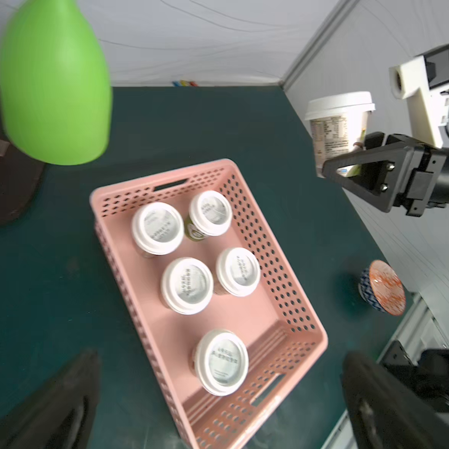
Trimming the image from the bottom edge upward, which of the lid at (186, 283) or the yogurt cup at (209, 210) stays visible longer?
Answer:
The yogurt cup
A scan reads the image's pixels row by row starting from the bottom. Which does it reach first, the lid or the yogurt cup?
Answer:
The lid
